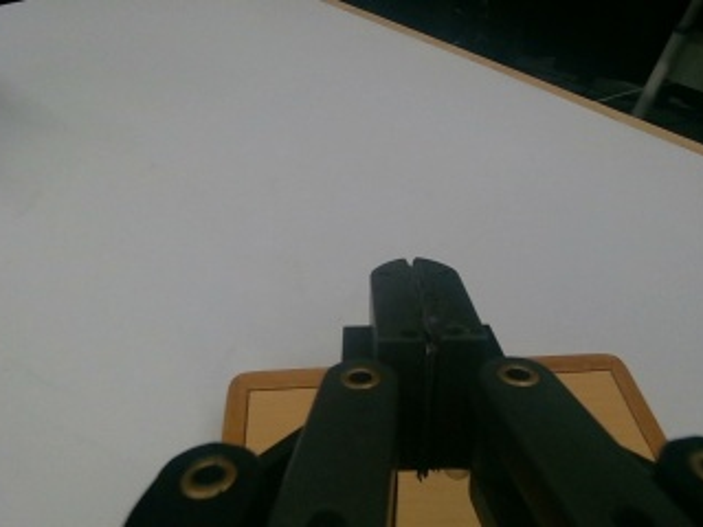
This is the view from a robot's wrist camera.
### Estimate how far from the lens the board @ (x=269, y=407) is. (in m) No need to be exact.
0.19 m

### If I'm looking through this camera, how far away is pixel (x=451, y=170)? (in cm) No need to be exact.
34 cm

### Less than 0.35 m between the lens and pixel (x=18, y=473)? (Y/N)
Y

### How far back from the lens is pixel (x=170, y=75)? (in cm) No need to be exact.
41 cm

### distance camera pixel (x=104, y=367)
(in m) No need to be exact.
0.22 m

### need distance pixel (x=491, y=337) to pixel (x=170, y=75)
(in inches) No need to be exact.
16 in

